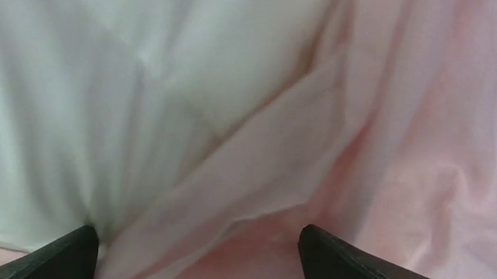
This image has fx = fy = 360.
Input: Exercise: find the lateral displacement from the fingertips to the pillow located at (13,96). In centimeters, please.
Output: About 7.4 centimeters to the left, I think.
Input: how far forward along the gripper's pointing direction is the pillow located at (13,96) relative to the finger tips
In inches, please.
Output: I'd say 1.5 inches.
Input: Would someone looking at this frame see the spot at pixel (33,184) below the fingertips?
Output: No.
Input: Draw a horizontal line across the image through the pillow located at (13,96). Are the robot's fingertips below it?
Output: Yes.
